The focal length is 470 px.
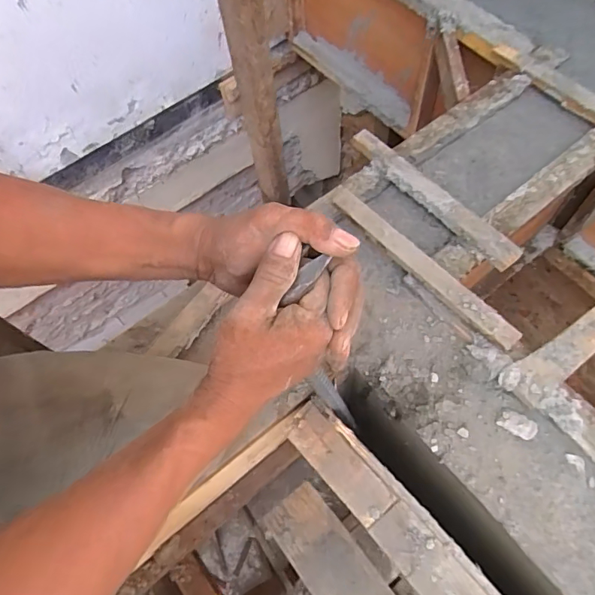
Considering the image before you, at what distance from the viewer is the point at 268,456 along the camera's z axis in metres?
0.949

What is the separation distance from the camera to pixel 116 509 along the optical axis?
0.267 m

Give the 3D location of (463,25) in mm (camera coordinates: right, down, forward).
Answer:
(345, -564, 971)

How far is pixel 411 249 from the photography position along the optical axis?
0.720 metres

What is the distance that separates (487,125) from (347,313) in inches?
28.22

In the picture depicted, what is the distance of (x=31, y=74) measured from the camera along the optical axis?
1187 millimetres

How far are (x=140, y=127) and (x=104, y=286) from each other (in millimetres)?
738

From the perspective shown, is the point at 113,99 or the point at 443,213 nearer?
the point at 443,213

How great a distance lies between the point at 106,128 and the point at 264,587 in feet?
5.154

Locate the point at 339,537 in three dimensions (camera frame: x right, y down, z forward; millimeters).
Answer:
(82, 463, 904)

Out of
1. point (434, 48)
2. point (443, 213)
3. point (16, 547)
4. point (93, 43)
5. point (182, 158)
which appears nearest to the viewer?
point (16, 547)

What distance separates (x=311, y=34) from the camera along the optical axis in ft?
5.159

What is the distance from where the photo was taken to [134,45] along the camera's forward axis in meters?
1.320

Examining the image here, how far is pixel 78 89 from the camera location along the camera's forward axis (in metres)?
1.293

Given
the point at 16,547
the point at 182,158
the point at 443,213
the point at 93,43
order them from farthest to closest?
the point at 182,158
the point at 93,43
the point at 443,213
the point at 16,547

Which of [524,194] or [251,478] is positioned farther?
[251,478]

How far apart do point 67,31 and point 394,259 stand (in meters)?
1.060

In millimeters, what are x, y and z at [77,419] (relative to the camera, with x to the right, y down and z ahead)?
(-215, 119, 459)

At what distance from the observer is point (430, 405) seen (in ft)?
2.114

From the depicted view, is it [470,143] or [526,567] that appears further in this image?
[470,143]

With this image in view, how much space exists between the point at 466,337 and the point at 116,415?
480 mm

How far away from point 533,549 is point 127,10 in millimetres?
1471

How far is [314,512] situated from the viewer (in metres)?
0.934
